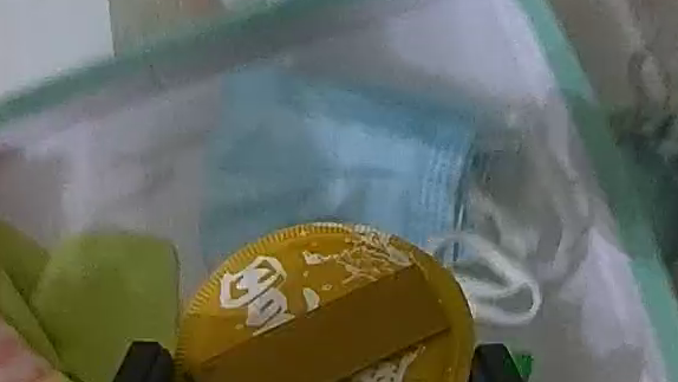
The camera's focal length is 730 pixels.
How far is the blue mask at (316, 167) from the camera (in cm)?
22.4
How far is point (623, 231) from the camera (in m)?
0.19
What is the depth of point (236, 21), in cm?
23.3
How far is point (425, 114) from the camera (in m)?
0.21
